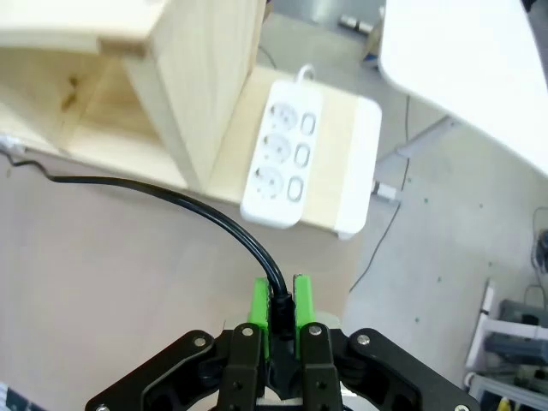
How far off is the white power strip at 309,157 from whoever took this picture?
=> Around 35.9 centimetres.
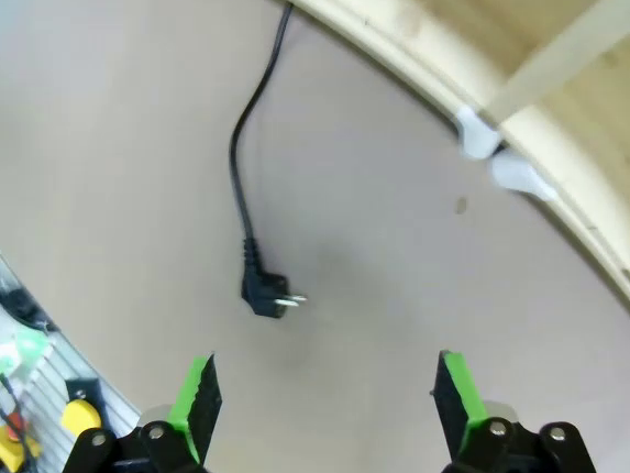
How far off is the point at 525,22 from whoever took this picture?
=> Around 27.7 centimetres.
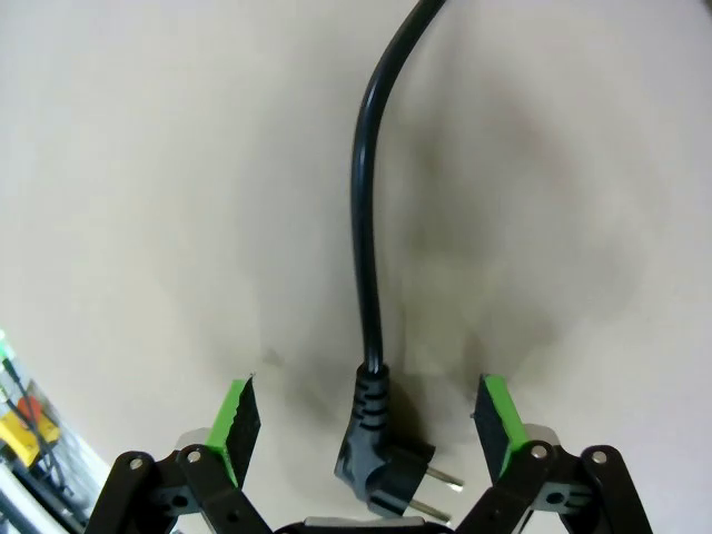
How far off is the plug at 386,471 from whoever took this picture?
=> Around 14.0 centimetres.
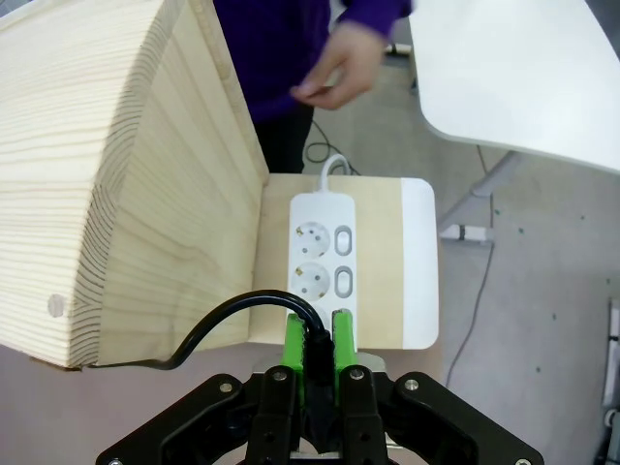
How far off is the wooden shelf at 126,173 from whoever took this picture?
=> Around 12.3 centimetres.
